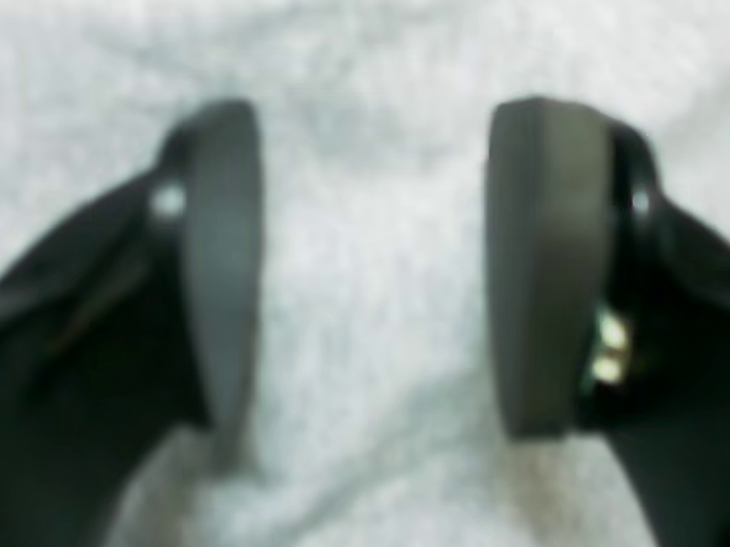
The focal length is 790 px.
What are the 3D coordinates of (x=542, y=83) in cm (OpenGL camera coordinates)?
(2.8, 3.0, -11.9)

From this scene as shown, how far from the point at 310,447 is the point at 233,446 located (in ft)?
0.040

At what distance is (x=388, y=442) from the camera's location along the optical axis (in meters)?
0.137

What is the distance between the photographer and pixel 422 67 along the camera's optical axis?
0.369 ft

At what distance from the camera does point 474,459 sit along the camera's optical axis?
163mm

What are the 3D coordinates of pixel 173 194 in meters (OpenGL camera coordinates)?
(-0.021, 0.009, -0.088)

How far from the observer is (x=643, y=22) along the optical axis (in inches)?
4.89

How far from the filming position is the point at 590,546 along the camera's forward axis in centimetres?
17.4

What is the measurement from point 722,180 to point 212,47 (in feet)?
0.303

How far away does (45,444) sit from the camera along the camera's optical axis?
78 mm

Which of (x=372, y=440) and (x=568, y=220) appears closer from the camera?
(x=568, y=220)

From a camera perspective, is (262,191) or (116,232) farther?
(262,191)

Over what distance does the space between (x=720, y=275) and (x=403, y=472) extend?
3.43 inches

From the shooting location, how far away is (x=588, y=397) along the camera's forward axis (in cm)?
9.4

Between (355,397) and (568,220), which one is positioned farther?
(355,397)

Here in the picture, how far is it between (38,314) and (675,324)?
0.207ft

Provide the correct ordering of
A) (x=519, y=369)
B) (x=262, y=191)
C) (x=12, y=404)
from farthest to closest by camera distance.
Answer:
(x=262, y=191)
(x=519, y=369)
(x=12, y=404)

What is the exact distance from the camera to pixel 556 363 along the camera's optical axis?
91 mm

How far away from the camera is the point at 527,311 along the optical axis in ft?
0.298

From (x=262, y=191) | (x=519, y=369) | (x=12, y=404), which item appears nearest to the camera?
(x=12, y=404)

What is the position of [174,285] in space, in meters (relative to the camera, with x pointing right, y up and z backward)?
(-0.021, -0.001, -0.089)

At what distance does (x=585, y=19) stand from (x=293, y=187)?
5.3 cm
